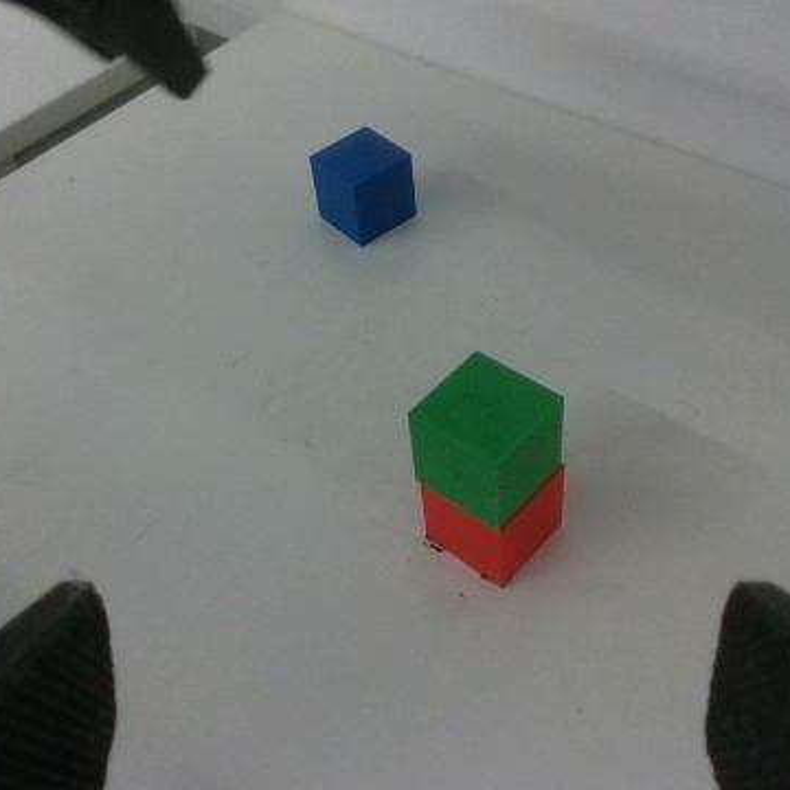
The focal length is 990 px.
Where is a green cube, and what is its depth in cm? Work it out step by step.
Position in the image: (486, 420)
Opposite edges: (424, 397), (546, 475)
Span in pixels = √((546 − 424)² + (475 − 397)²) = 145 px
Physical span ≈ 6.6 cm
Depth = focal length × physical span / span in pixels = 990 × 6.6 / 145 = 45.1 cm
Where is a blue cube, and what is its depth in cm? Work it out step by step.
Position in the image: (365, 187)
Opposite edges: (318, 211), (411, 160)
Span in pixels = √((411 − 318)² + (211 − 160)²) = 106 px
Physical span ≈ 7.5 cm
Depth = focal length × physical span / span in pixels = 990 × 7.5 / 106 = 70.0 cm
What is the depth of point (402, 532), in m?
0.52
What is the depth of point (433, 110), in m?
0.79
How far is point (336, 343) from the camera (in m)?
0.62
